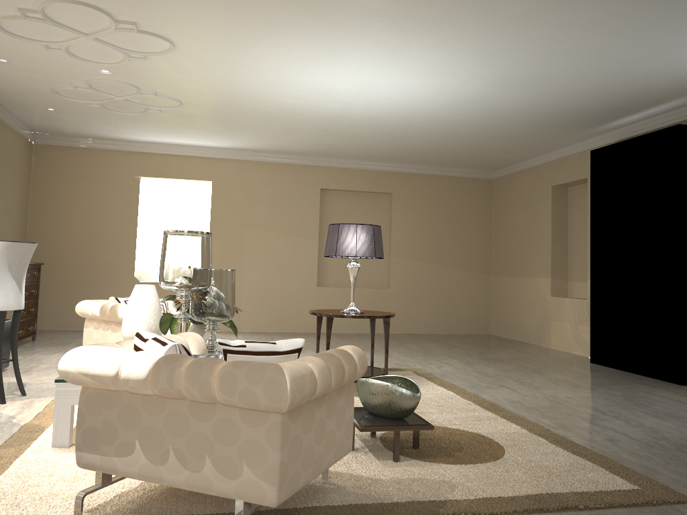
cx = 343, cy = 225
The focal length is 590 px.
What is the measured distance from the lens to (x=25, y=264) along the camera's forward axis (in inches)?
142

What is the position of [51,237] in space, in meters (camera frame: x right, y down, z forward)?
(-3.57, 0.15, 7.29)

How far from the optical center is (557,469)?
2528 mm

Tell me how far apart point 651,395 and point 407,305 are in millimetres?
4154

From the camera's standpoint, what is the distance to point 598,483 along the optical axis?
237 centimetres

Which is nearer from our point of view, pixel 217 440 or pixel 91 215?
pixel 217 440

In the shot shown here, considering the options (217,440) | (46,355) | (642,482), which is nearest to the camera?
(217,440)

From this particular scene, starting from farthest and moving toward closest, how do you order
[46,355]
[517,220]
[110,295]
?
[517,220], [110,295], [46,355]

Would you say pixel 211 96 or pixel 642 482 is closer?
pixel 642 482

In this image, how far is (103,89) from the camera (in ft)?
17.4

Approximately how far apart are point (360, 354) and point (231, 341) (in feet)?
1.68

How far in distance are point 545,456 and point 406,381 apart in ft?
2.33

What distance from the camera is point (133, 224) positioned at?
24.6ft

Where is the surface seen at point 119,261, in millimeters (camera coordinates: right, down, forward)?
(-2803, 453, 7442)

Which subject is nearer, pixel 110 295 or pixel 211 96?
pixel 211 96

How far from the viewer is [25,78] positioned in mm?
5082

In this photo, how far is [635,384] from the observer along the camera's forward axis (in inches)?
187

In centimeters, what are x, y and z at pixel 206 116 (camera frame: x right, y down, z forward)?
(-141, -113, 613)

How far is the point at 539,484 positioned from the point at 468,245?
6.33m

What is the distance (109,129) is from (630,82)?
543 centimetres

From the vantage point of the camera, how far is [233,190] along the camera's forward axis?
7.82 meters

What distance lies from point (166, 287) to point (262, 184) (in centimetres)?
517

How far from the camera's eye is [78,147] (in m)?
7.42
